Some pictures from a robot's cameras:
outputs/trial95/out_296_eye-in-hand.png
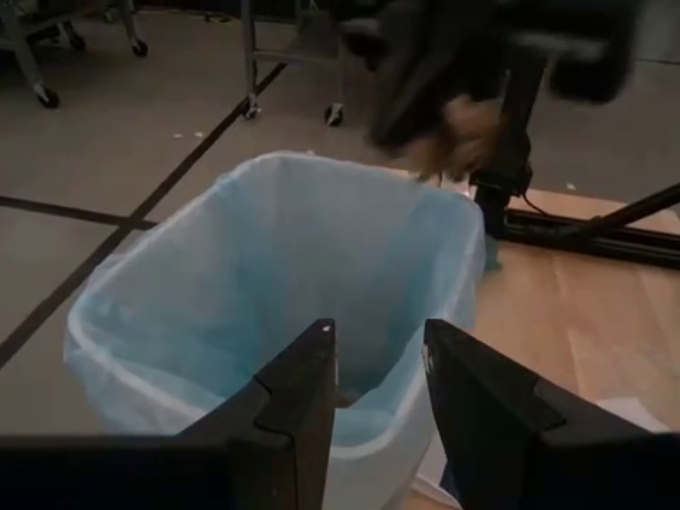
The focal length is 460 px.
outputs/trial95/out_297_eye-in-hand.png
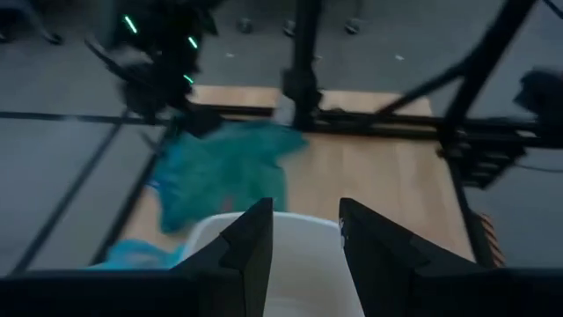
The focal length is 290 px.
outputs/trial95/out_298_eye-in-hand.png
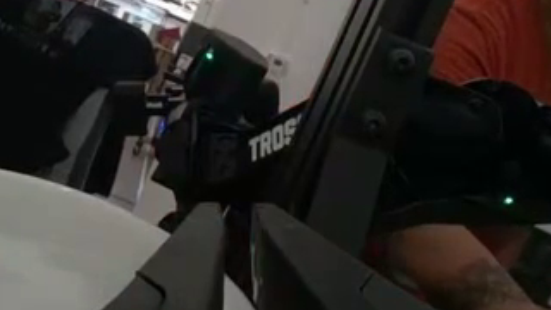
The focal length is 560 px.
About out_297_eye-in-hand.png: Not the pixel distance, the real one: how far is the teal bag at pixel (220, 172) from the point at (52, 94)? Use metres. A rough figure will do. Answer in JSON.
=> {"estimate_m": 2.5}
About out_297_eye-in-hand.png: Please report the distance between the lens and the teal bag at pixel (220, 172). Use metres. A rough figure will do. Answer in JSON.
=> {"estimate_m": 0.6}
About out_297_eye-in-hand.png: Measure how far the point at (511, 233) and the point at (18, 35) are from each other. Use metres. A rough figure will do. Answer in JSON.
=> {"estimate_m": 4.4}
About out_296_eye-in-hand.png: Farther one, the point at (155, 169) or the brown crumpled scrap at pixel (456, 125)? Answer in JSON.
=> {"estimate": "point at (155, 169)"}
